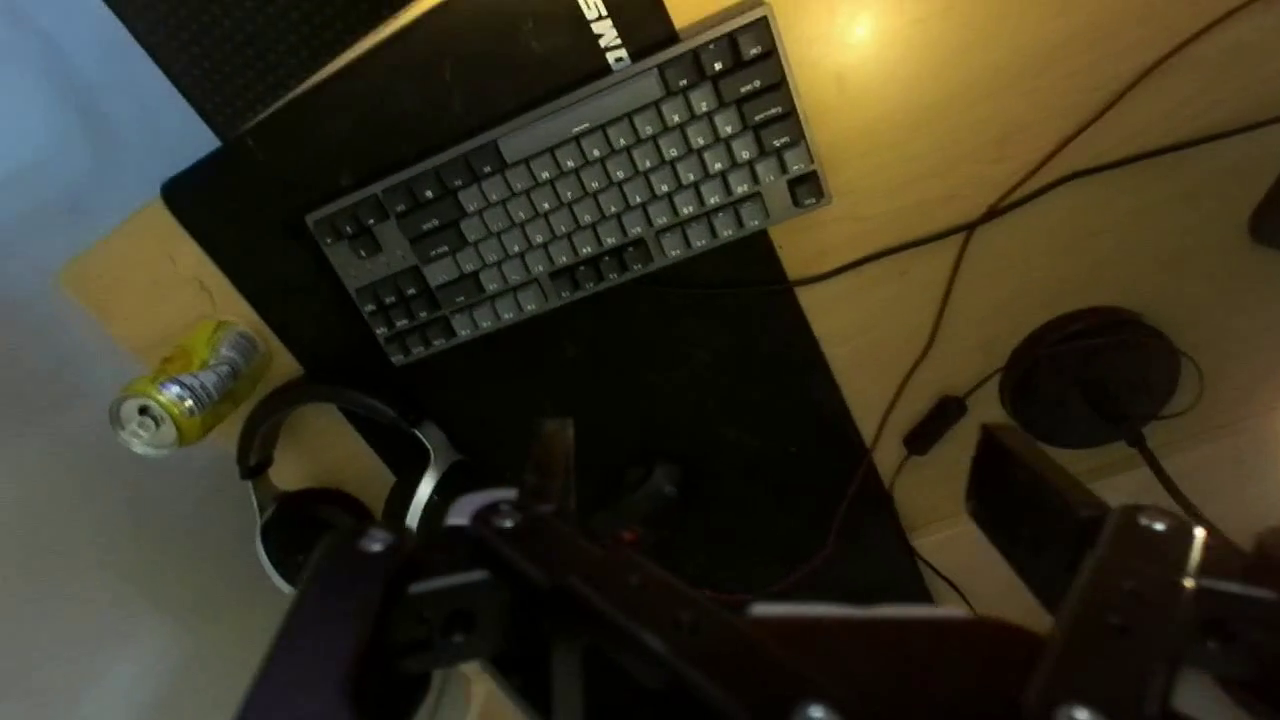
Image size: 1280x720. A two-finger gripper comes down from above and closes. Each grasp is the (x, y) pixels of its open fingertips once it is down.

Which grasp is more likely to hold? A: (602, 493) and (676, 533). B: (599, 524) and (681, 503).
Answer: A

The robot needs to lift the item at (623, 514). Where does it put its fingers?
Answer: [[614, 482], [686, 525]]

